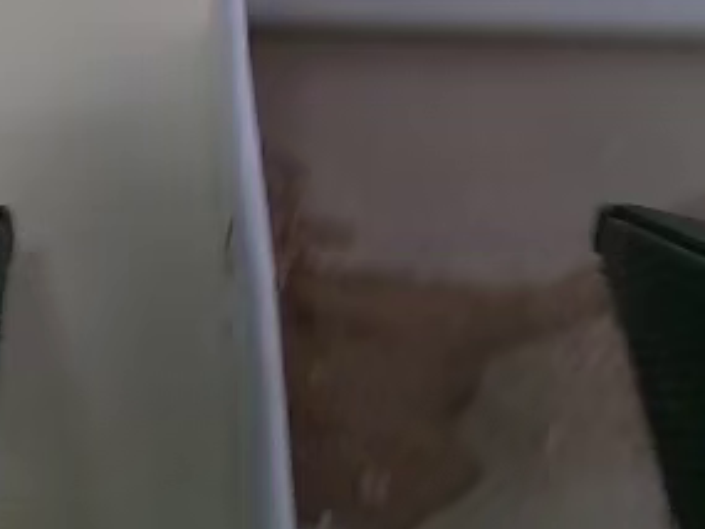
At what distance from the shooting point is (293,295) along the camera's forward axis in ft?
0.357

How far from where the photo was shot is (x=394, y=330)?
0.109 m

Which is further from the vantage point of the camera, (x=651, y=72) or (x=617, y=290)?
(x=651, y=72)

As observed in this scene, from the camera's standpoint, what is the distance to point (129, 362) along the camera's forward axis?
0.100 m

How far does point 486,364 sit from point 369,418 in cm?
1.4

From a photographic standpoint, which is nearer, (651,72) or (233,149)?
(233,149)

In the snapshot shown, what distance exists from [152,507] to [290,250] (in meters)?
0.032

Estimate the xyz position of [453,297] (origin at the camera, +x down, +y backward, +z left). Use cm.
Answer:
(0.4, -11.2, -1.1)

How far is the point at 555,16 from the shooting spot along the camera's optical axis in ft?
0.416

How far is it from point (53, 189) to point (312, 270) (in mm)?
30

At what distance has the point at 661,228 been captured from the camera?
9.2 centimetres

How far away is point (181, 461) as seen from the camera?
0.098 meters

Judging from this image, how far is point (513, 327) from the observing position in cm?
11.2

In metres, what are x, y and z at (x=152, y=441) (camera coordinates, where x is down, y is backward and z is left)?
(0.018, -0.098, 0.020)

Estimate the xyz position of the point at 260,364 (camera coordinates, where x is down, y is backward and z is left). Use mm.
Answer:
(8, -83, 8)

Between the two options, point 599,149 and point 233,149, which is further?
point 599,149

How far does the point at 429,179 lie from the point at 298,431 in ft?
0.109

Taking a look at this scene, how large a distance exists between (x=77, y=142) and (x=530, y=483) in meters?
0.060

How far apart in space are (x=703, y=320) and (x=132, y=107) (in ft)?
0.207

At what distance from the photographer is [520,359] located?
0.111 meters

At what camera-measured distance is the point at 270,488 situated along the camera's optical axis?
0.265ft
